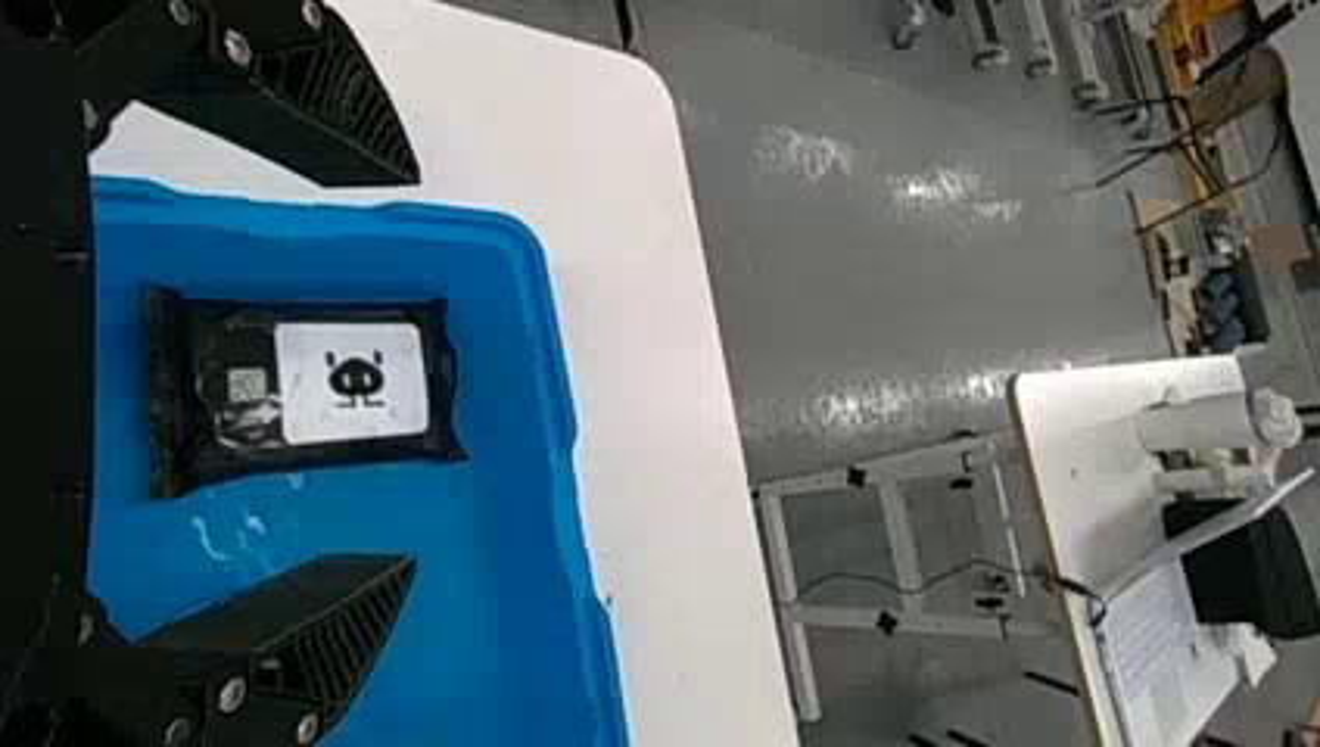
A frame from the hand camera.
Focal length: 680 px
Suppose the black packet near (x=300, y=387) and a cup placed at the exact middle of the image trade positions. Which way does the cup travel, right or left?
left
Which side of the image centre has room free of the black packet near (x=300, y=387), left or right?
right
